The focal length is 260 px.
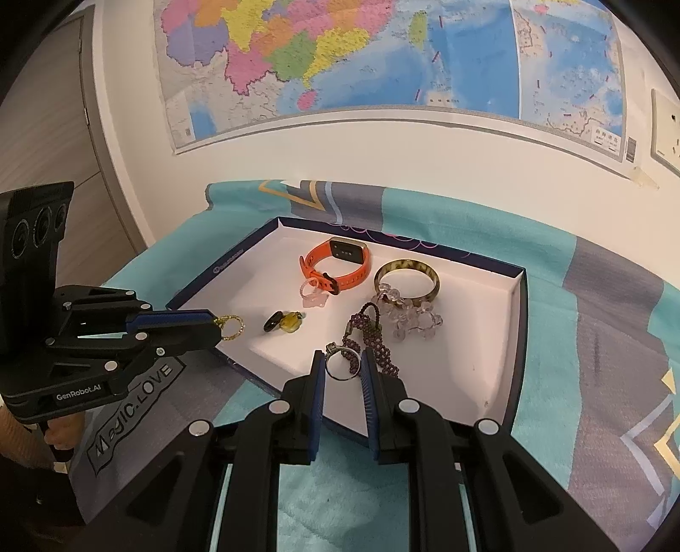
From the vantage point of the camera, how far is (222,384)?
18.7 cm

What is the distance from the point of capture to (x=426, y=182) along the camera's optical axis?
29.3cm

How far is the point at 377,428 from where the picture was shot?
0.073 metres

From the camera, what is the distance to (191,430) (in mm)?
62

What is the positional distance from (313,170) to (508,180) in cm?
27.9

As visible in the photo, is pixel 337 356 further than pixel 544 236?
No

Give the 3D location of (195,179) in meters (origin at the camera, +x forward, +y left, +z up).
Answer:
(0.572, 0.393, 0.306)

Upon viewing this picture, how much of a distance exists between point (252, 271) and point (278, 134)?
0.244 meters

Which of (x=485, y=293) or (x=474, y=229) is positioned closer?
(x=485, y=293)

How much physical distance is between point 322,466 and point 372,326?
0.356 feet

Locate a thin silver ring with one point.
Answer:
(342,364)

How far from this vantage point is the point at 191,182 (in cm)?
59.0

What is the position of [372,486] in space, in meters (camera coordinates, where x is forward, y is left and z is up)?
(0.122, -0.018, -0.114)

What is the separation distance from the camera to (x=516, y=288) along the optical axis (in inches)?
8.01

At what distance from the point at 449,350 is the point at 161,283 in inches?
14.32

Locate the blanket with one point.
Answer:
(595,297)

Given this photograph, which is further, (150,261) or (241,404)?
(150,261)

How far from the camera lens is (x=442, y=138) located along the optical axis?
0.245 meters

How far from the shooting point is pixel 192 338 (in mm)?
132
